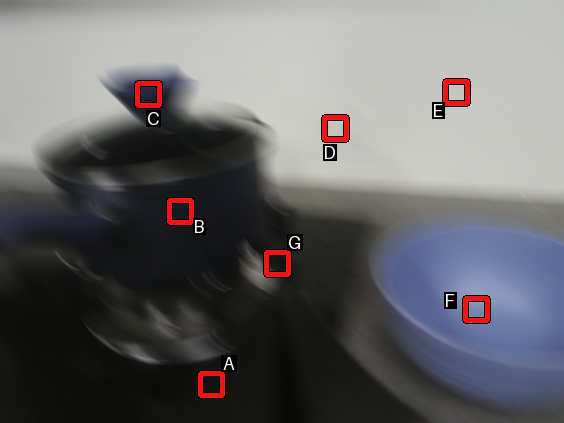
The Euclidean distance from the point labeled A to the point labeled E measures 530 mm.
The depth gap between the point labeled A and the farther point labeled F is 273 mm.
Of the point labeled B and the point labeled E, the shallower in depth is the point labeled B.
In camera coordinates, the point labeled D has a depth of 587 mm.
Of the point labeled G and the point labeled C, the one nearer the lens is the point labeled C.
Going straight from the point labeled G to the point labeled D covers 245 mm.
